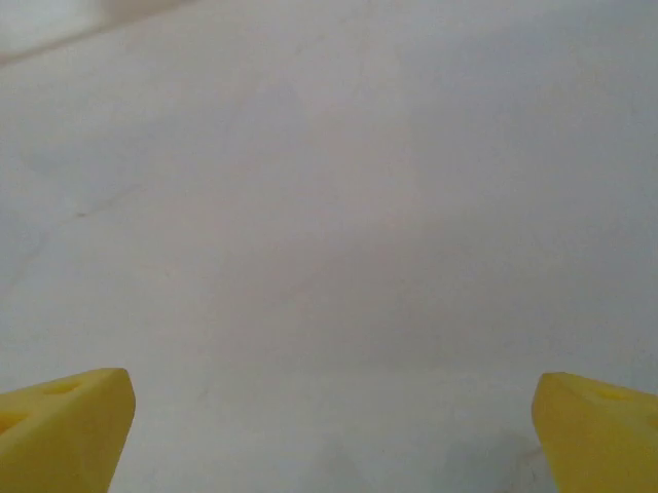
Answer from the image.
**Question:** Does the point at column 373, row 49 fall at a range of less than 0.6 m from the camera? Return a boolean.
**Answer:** True

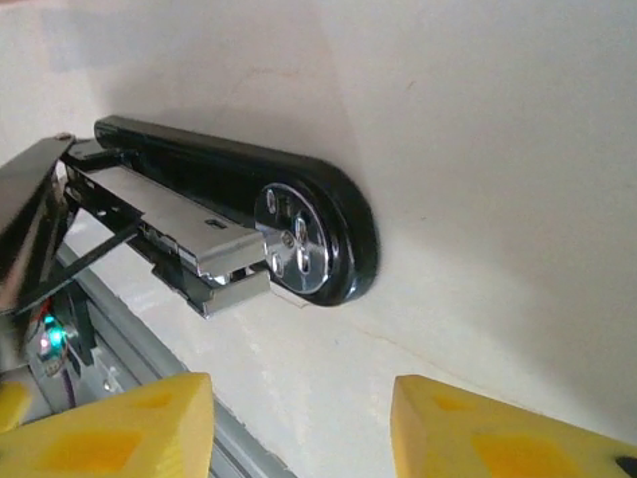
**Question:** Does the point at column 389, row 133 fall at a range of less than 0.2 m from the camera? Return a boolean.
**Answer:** True

